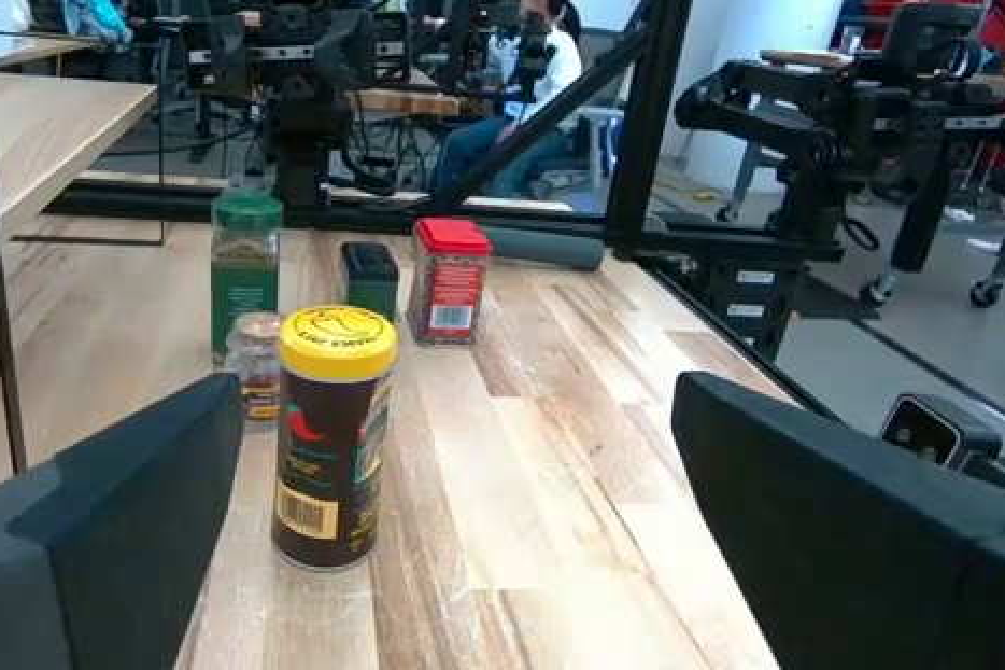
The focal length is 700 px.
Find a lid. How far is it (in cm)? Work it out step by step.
Location: (336, 337)
Edge pixels: (280, 343), (394, 343)
Size in the image = 394 − 280 = 114 px
Real size ≈ 4.6 cm
Distance from the camera = focal length × real size / size in the image = 700 × 4.6 / 114 = 28.2 cm
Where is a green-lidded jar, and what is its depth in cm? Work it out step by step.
Location: (244, 257)
Edge pixels: (211, 277), (278, 277)
Size in the image = 278 − 211 = 67 px
Real size ≈ 4.2 cm
Distance from the camera = focal length × real size / size in the image = 700 × 4.2 / 67 = 43.9 cm
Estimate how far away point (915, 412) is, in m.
0.397
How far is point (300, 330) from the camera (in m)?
0.285
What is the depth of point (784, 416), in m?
0.087
